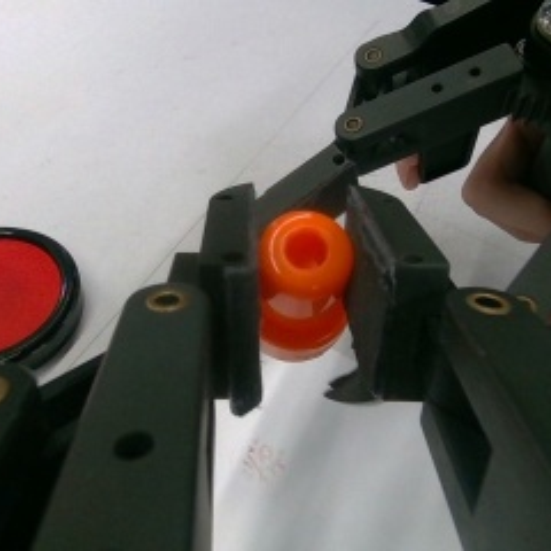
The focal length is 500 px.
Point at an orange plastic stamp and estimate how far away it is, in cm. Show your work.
Pixel: (304, 281)
Opposite edges: (306, 212), (306, 359)
Span in pixels = 359 − 212 = 147 px
Physical span ≈ 3.3 cm
Distance = focal length × physical span ÷ span in pixels = 500 × 3.3 ÷ 147 = 11.2 cm
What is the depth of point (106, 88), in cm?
30.1
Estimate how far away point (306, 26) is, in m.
0.374
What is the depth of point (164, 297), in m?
0.081
